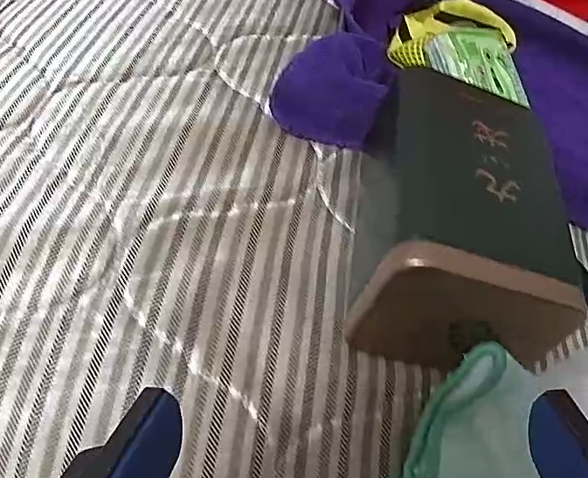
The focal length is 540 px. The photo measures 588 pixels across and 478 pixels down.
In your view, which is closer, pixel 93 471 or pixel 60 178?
pixel 93 471

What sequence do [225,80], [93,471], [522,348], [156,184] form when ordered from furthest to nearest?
[225,80] → [156,184] → [522,348] → [93,471]

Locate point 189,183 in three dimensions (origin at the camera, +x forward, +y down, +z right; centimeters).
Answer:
(24.6, -2.5, -4.9)

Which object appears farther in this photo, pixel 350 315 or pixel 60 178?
pixel 60 178

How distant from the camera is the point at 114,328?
0.195m

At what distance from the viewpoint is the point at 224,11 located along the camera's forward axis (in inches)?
13.34

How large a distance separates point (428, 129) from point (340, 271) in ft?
0.238

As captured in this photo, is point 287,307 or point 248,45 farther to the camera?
point 248,45

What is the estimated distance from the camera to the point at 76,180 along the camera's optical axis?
0.758 feet

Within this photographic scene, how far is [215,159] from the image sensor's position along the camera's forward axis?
258 mm

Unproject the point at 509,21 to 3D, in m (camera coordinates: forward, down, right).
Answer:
(0.398, -0.185, 0.176)

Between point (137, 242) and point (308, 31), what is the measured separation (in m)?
0.203

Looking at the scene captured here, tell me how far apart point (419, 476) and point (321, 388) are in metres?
0.050

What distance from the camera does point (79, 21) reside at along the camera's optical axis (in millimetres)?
299

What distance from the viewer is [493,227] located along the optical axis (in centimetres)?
18.1

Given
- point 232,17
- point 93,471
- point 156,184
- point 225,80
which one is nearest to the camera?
point 93,471

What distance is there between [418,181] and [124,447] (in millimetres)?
137

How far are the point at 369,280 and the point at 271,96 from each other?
0.421 feet

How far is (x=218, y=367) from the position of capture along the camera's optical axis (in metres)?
0.195

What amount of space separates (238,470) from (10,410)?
0.085m

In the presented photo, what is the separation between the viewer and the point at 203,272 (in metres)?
0.218

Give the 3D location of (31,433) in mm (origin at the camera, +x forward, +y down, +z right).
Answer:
(163, 66, -93)

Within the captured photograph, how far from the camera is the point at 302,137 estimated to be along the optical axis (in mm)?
279
